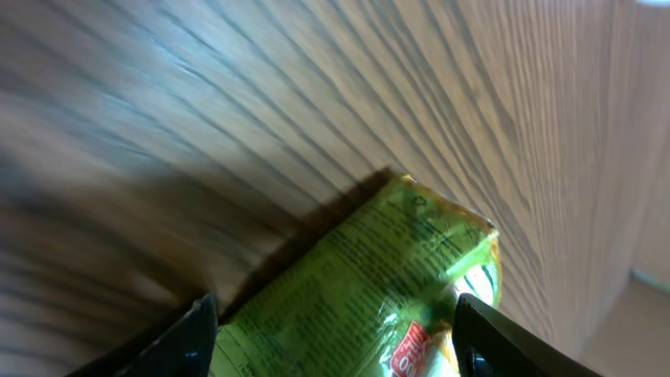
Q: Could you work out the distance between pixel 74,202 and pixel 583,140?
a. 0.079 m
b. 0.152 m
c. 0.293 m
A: c
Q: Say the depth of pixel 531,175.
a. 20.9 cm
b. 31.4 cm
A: a
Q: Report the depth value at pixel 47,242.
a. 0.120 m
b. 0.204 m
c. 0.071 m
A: c
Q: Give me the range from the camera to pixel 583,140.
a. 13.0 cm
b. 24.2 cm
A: b
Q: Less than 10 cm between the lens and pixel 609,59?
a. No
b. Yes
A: a
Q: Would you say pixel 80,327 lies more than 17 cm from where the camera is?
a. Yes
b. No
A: b
